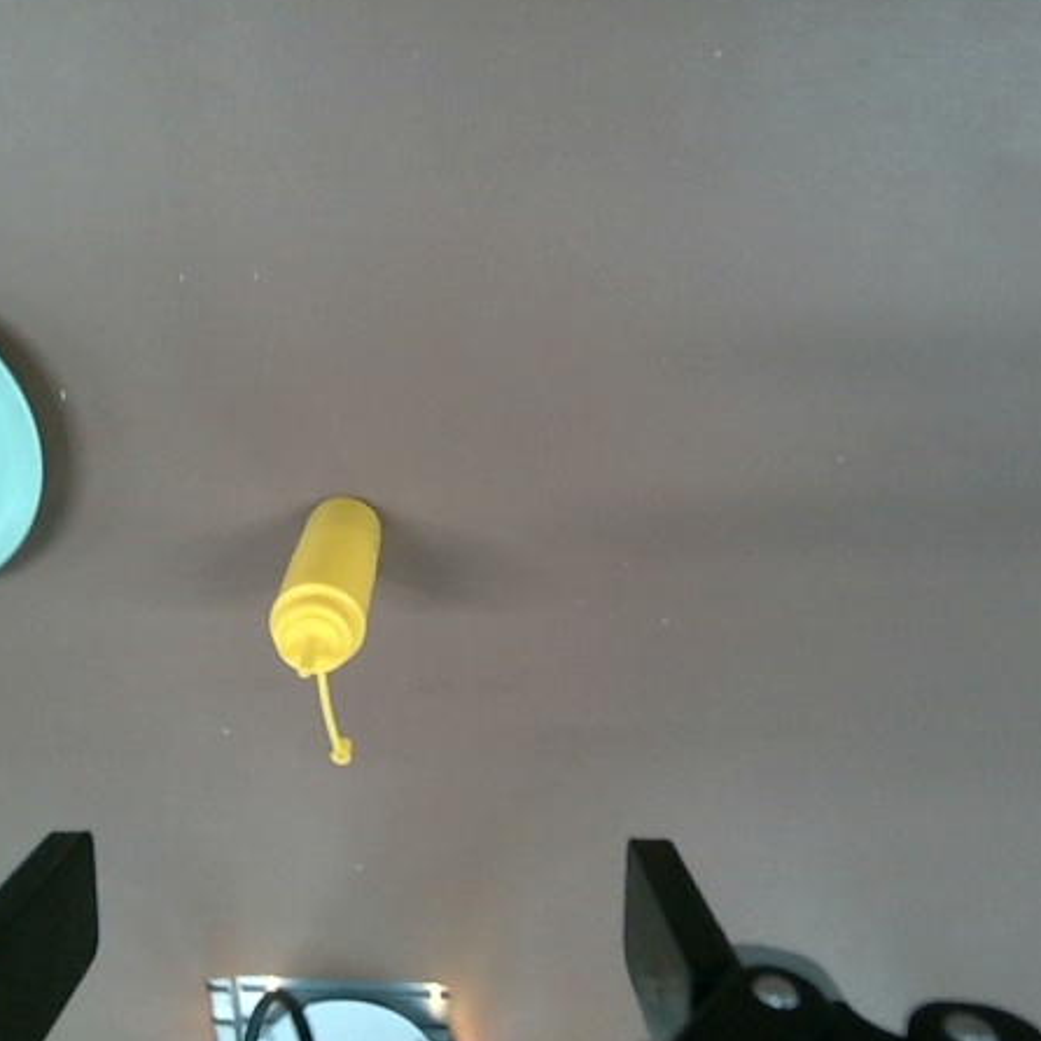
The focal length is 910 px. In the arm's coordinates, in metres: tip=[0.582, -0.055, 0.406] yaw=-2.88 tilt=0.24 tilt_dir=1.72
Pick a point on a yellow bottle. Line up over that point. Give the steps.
Yellow bottle: at (320, 608)
Where the gripper would land: (420, 393)
Offset right in the image ≈ -0.045 m
Offset up in the image ≈ -0.077 m
Image right, in the arm's axes = (cos(yaw), sin(yaw)) = (cos(-2.88), sin(-2.88)) = (-0.966, -0.259)
Image up, in the arm's axes = (-sin(yaw), cos(yaw)) = (0.259, -0.966)
Move = offset right * image right + offset up * image up = -0.045 * (-0.966, -0.259) + (-0.077) * (0.259, -0.966) = (0.024, 0.086) m
Target = tip + move = (0.582, -0.055) + (0.024, 0.086) = (0.606, 0.031) m
Distance to move = sqrt(0.024^2 + 0.086^2) = 0.089 m
Lined up already (within 0.02 m)? 0.089 >= 0.02, so no
